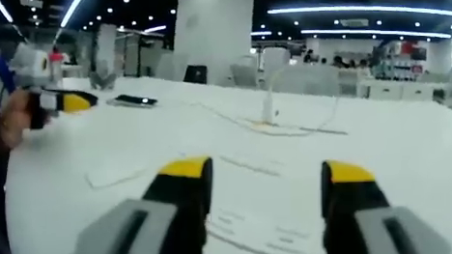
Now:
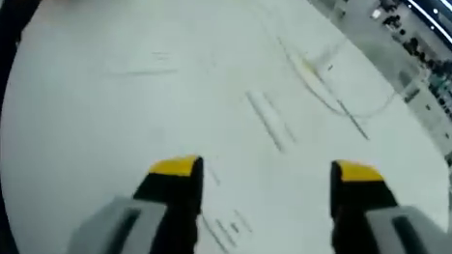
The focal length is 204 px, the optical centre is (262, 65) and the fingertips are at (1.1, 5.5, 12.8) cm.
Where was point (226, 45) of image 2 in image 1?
[183, 139]
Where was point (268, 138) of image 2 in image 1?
[258, 174]
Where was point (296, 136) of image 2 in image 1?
[282, 161]
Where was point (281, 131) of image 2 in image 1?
[267, 165]
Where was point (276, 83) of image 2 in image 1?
[240, 142]
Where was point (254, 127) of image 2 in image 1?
[242, 173]
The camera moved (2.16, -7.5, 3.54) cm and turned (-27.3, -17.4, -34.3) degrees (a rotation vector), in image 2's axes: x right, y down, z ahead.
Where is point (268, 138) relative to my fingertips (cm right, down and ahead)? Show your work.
Match in image 1: (258, 174)
Lens distortion: too large to triangulate
Estimated depth: about 25.6 cm
Right of the camera: about 0.8 cm
Down from the camera: about 9.6 cm
From the fingertips = (right, down, depth) - fingertips = (0.8, 9.6, 25.6) - (1.1, 5.5, 12.8) = (-0.3, 4.1, 12.8) cm
Would the fingertips close on that exact spot? no
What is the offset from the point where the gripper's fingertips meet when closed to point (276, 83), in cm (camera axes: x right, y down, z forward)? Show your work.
Match in image 1: (240, 142)
Lens distortion: too large to triangulate
Estimated depth: about 35.9 cm
Right of the camera = (x - centre x) * depth / focal length = (276 - 262) * 35.9 / 204 = 2.5 cm
Down from the camera = (y - centre y) * depth / focal length = (83 - 65) * 35.9 / 204 = 3.2 cm
From the fingertips = (right, down, depth) - fingertips = (2.5, 3.2, 35.9) - (1.1, 5.5, 12.8) = (1.4, -2.3, 23.1) cm
Would the fingertips close on that exact spot? no
